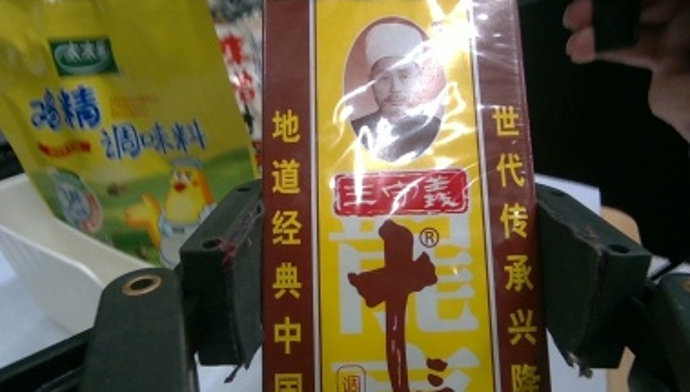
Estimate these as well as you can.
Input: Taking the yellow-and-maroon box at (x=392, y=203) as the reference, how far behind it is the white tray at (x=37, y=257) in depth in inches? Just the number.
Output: 5.1
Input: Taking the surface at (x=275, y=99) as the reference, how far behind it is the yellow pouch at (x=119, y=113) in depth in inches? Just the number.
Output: 5.7
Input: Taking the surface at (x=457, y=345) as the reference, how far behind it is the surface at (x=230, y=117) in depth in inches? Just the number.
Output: 5.8
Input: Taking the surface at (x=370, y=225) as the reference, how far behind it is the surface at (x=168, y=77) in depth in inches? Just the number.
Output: 5.2
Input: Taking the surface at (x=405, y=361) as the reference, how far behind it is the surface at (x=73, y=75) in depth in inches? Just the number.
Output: 5.5
